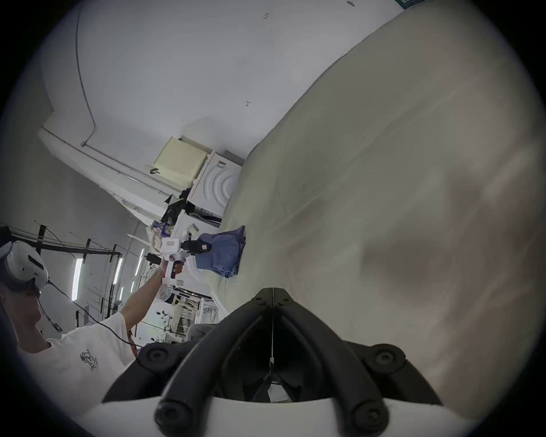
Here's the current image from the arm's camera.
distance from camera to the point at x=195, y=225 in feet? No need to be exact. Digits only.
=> 4
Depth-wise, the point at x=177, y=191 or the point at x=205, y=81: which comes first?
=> point at x=205, y=81
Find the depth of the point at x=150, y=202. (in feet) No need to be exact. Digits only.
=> 6
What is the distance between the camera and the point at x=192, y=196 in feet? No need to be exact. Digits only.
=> 4
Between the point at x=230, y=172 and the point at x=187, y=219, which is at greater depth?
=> point at x=230, y=172
